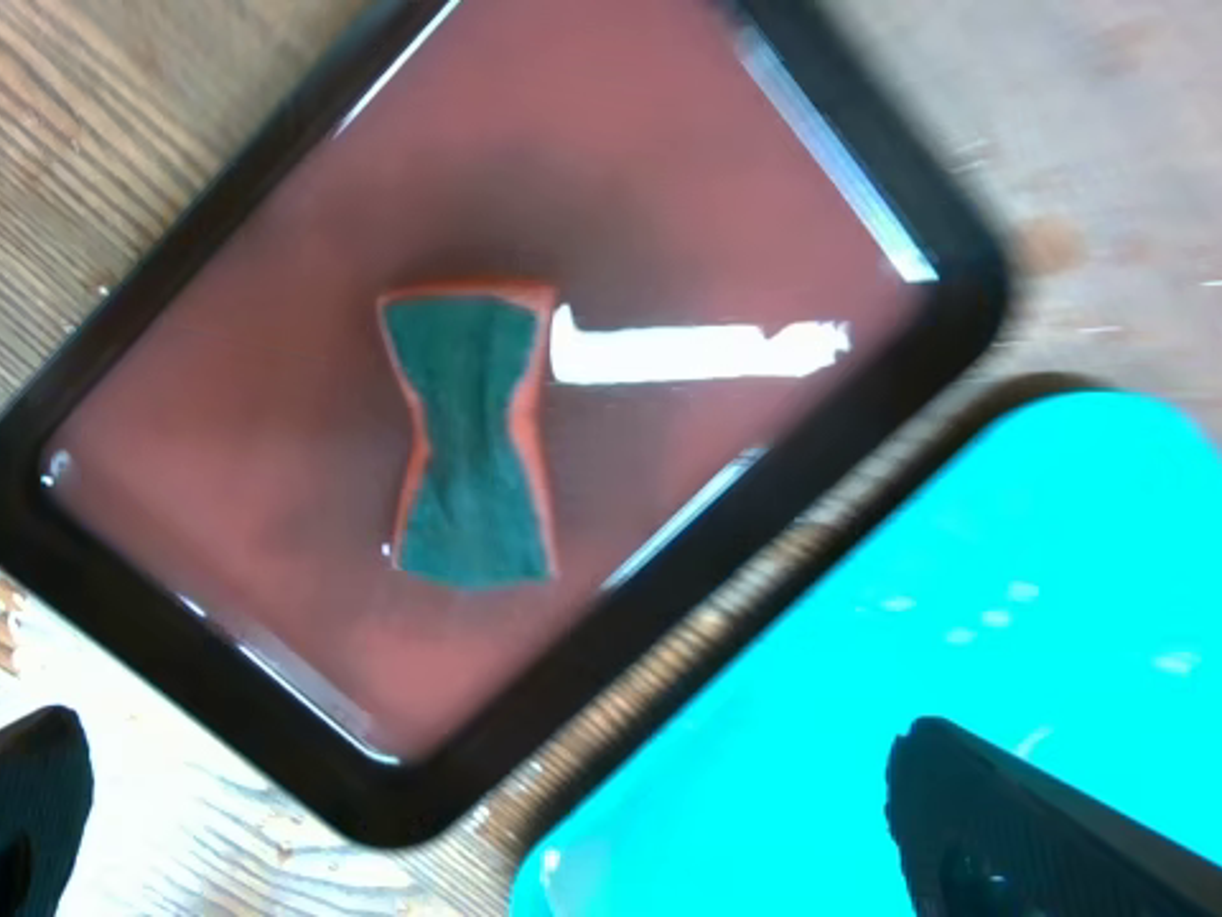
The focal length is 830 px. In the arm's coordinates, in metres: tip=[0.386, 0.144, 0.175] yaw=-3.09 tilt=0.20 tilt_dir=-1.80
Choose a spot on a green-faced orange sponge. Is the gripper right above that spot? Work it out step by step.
Green-faced orange sponge: at (464, 329)
Going straight down, the gripper lands at: (461, 437)
Offset right in the image ≈ 0.001 m
Offset up in the image ≈ 0.032 m
Image right, in the arm's axes = (cos(yaw), sin(yaw)) = (cos(-3.09), sin(-3.09)) = (-0.999, -0.052)
Image up, in the arm's axes = (-sin(yaw), cos(yaw)) = (0.052, -0.999)
Move = offset right × image right + offset up × image up = 0.001 × (-0.999, -0.052) + 0.032 × (0.052, -0.999) = (0.001, -0.032) m
Target = tip + move = (0.386, 0.144) + (0.001, -0.032) = (0.387, 0.112) m
Length of the move = √(0.001² + (-0.032)²) = 0.032 m
Lined up (within 0.02 m)? 0.032 ≥ 0.02, so no
